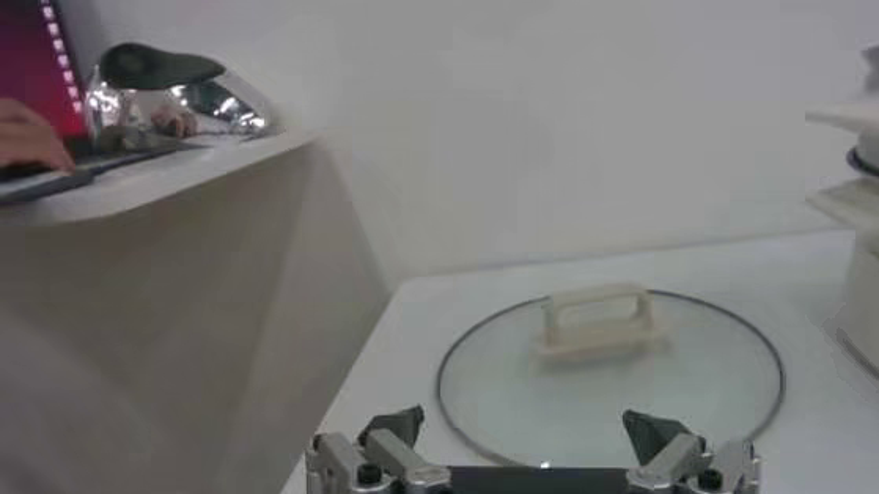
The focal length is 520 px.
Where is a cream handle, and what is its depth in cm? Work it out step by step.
Position in the image: (601, 324)
Edge pixels: (542, 332), (652, 313)
Span in the image = √((652 − 542)² + (332 − 313)²) = 112 px
Real span ≈ 9.2 cm
Depth = focal length × real span ÷ span in the image = 520 × 9.2 ÷ 112 = 42.7 cm
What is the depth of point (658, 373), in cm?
41.2
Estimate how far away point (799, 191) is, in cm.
62.6
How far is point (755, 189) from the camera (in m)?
0.627
